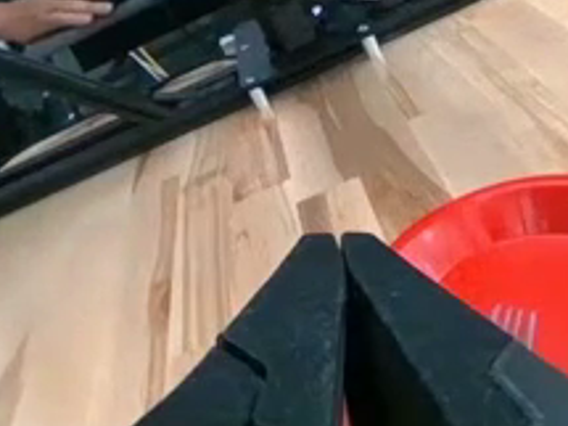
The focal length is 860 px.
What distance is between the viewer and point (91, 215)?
2.279 feet

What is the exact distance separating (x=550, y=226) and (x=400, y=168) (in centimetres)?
14.2

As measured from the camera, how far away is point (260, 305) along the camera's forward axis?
0.275 ft

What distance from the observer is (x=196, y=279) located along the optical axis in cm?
53.2

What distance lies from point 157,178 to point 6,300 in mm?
154

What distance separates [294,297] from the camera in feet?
0.279

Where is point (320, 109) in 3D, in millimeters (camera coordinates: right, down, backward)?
(29, -83, -680)

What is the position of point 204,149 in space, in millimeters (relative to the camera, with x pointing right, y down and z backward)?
(-66, -54, -715)

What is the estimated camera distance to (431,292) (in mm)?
88

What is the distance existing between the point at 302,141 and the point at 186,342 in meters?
0.214

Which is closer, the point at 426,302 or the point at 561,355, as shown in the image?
the point at 426,302

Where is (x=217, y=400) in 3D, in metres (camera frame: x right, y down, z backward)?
(-0.005, 0.014, -0.065)

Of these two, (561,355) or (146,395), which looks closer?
(561,355)

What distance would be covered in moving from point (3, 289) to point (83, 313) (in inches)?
4.67

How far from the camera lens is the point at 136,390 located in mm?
460

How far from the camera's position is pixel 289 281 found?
3.54 inches

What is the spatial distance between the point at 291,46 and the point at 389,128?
0.628 ft

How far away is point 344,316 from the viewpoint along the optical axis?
0.085 m

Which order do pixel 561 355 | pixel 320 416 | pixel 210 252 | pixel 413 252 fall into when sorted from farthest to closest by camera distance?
pixel 210 252 > pixel 413 252 > pixel 561 355 > pixel 320 416

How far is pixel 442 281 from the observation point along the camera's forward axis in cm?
41.6

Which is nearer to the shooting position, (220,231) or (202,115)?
(220,231)

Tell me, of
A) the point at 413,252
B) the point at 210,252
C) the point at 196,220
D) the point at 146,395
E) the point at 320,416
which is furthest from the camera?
the point at 196,220

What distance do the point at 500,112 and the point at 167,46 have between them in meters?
0.646
